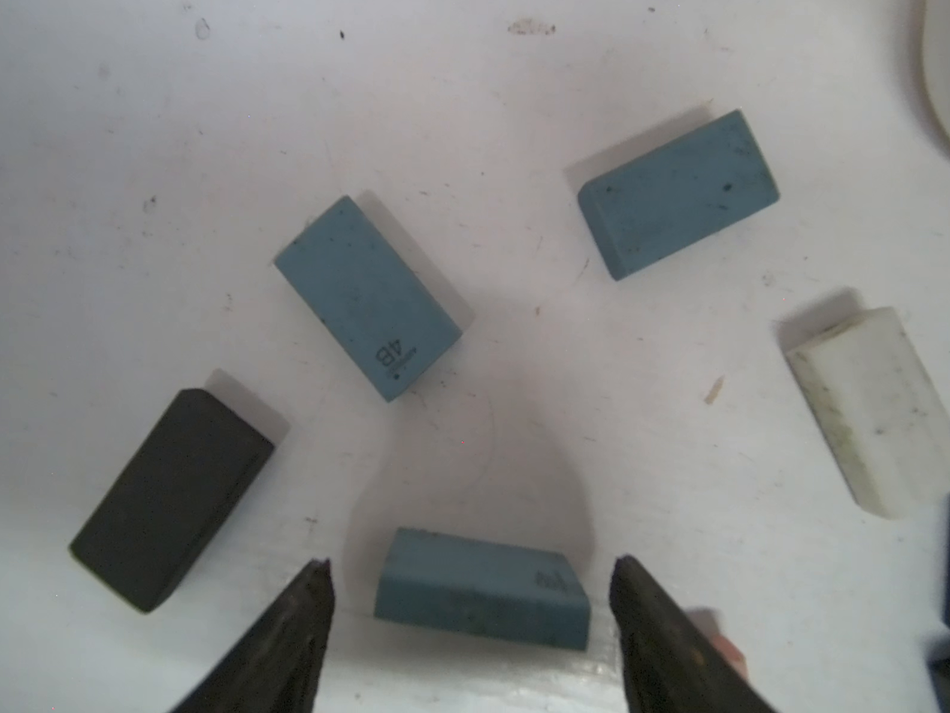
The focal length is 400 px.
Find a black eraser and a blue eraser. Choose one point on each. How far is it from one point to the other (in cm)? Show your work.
Black eraser: pixel (172, 499), depth: about 9.8 cm
Blue eraser: pixel (483, 594), depth: about 8.5 cm
Difference across the image: about 7.6 cm
Depth difference = 9.8 - 8.5 = 1.3 cm
Straight-line distance = sqrt(difference across the image^2 + depth difference^2) = sqrt(7.6^2 + 1.3^2) = 7.7 cm
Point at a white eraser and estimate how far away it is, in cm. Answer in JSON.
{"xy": [877, 410], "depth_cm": 9.9}
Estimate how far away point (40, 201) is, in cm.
10.9
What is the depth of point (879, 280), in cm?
10.8
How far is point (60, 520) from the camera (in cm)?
10.5
